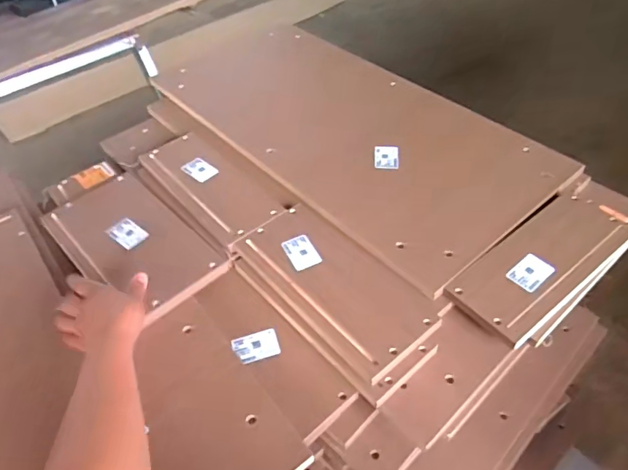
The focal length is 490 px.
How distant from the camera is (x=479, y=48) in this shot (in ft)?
7.868

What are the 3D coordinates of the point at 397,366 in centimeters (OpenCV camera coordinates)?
(10.3, 16.2, 59.7)

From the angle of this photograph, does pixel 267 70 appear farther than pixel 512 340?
Yes

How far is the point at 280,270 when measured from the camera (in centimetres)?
69.3

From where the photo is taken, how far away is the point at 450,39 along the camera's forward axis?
8.056 ft

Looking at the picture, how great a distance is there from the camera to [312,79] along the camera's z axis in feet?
3.488

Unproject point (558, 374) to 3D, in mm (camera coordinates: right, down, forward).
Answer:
(403, 231, 804)

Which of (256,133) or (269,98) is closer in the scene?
(256,133)

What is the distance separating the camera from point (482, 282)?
2.171ft

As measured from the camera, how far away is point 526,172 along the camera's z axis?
2.635 feet

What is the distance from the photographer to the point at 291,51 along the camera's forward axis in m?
1.148

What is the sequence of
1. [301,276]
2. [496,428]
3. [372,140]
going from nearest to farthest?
[301,276] → [496,428] → [372,140]

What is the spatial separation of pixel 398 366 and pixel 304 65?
759 mm

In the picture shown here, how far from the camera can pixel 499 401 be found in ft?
2.556

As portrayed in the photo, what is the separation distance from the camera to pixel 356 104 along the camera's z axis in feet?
3.181

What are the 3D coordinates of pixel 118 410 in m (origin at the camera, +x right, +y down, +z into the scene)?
(-0.173, 0.155, 0.431)

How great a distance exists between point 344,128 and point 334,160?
0.093 m

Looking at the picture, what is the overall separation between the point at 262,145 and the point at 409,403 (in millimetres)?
507

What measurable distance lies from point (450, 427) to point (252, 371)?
252 millimetres

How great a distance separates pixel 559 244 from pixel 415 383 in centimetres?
28.9

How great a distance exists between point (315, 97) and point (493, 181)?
0.411 meters

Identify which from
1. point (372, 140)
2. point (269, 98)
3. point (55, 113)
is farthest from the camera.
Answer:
point (55, 113)

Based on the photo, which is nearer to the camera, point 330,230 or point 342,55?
point 330,230
